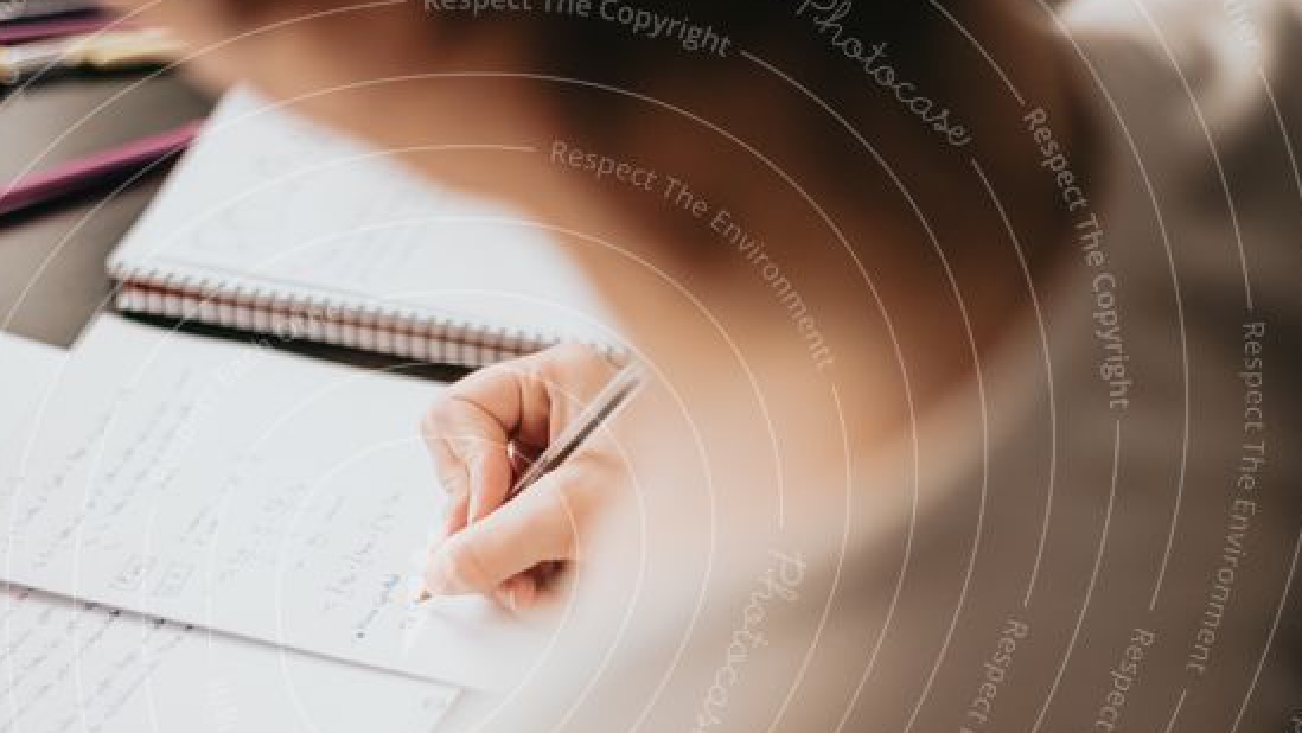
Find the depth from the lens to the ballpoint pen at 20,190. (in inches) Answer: 33.3 inches.
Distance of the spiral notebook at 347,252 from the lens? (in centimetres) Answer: 81.9 centimetres.
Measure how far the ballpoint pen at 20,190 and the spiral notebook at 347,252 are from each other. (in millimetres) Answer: 134 millimetres.
